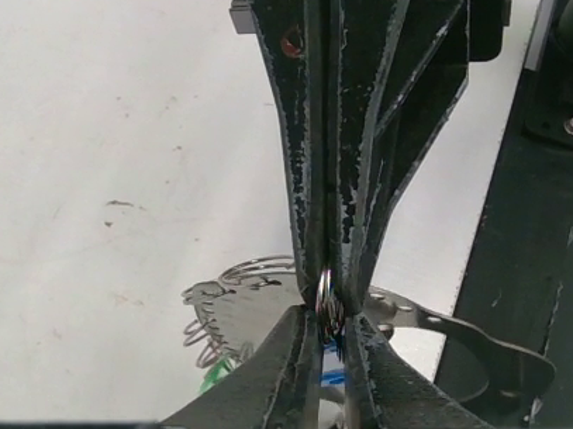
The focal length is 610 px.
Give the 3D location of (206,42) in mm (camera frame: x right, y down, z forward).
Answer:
(-60, -131, 479)

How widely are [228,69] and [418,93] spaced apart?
1.070ft

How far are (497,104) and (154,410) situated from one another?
32.2 centimetres

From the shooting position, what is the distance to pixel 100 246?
0.412m

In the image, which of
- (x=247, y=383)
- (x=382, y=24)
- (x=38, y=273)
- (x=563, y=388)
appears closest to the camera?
(x=247, y=383)

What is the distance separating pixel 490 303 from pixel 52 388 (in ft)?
0.907

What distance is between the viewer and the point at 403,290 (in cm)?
39.2

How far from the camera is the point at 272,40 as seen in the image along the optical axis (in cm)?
12.9

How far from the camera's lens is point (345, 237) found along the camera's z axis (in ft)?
0.429

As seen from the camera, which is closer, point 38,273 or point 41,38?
point 38,273

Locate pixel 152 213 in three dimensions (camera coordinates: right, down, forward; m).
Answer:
(-0.089, -0.001, 0.421)

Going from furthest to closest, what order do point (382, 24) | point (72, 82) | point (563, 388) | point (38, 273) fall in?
point (72, 82) > point (38, 273) > point (563, 388) > point (382, 24)

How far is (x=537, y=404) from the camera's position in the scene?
35.7cm

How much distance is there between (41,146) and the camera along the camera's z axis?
44.5 cm

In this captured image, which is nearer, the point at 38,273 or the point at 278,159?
the point at 38,273

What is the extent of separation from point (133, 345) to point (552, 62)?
1.196 feet

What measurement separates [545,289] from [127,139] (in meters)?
0.305

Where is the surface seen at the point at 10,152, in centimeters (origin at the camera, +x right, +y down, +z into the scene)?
(-19.1, -4.3, 44.4)

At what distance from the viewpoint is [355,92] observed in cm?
12.5

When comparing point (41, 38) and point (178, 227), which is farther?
point (41, 38)

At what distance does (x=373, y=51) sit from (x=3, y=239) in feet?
1.181

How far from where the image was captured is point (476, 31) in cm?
16.5

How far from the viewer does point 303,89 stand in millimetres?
129
